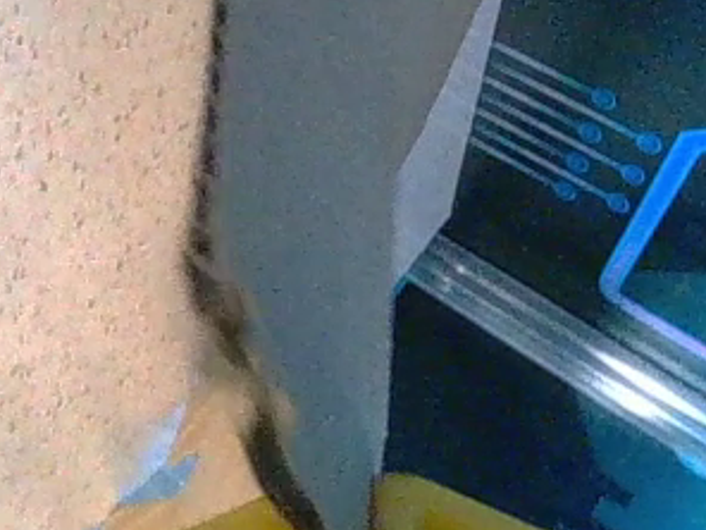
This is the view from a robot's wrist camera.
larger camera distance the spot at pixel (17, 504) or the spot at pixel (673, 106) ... spot at pixel (673, 106)
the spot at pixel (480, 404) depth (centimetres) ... 82.2
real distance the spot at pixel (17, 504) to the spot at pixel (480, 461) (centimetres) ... 47.9
